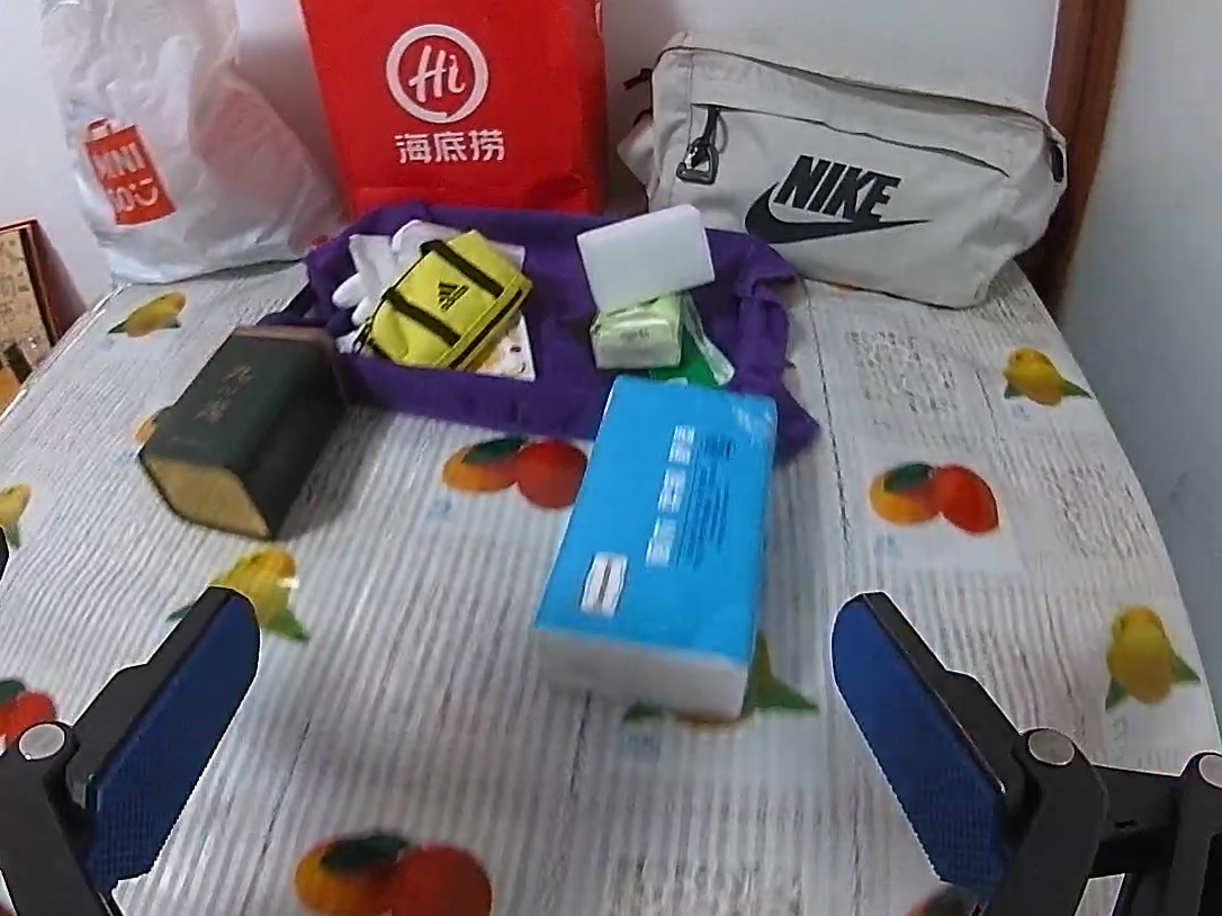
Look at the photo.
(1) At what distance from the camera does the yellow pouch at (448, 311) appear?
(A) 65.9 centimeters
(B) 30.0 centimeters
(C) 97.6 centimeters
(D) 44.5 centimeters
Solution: (D)
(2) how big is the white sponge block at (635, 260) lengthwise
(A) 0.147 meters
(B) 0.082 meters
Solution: (B)
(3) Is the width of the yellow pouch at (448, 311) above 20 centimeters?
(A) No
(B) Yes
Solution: (A)
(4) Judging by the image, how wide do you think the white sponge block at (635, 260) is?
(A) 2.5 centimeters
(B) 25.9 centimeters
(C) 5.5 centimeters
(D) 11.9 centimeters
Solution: (C)
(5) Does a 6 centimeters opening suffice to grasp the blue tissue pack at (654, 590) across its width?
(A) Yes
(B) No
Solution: (B)
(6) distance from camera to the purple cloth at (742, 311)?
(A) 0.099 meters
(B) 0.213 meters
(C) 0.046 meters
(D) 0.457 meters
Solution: (D)
